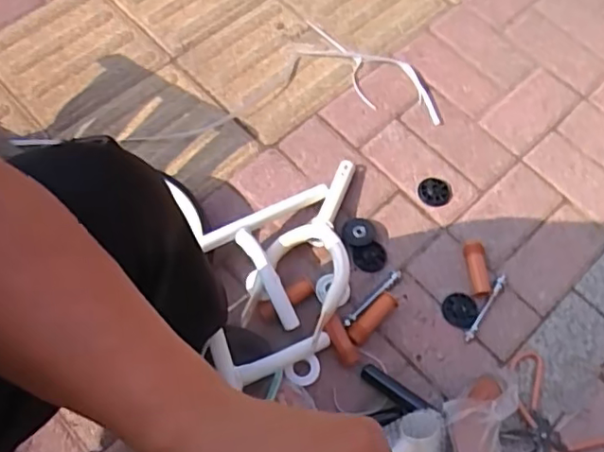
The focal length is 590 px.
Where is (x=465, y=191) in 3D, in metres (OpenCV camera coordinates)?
(0.261, -0.055, 0.942)

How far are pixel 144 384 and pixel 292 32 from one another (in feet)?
2.90

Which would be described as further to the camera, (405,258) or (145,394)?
(405,258)

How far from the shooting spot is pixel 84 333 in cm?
27.1

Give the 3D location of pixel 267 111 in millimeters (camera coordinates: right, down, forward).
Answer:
(-58, -192, 982)

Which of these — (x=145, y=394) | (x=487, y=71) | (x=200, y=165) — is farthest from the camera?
(x=487, y=71)

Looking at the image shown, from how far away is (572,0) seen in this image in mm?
1119

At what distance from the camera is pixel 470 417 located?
0.73m

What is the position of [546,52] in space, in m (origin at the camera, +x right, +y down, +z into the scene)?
(0.441, -0.313, 1.060)

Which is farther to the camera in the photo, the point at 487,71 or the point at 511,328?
the point at 487,71

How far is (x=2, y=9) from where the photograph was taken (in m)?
1.01

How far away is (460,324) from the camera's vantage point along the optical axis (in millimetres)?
861

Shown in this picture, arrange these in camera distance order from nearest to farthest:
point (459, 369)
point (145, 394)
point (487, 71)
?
point (145, 394), point (459, 369), point (487, 71)

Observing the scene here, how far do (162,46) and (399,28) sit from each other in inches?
16.59

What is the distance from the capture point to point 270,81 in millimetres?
1008

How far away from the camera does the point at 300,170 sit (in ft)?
3.09

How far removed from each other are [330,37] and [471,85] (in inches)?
10.31

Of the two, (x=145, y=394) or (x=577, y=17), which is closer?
(x=145, y=394)

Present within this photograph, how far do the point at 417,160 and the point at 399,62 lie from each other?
0.618 ft

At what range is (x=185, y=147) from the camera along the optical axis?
93.8cm

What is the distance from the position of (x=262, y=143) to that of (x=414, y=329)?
37.9 centimetres

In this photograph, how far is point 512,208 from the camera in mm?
941

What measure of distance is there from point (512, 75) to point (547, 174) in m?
0.20
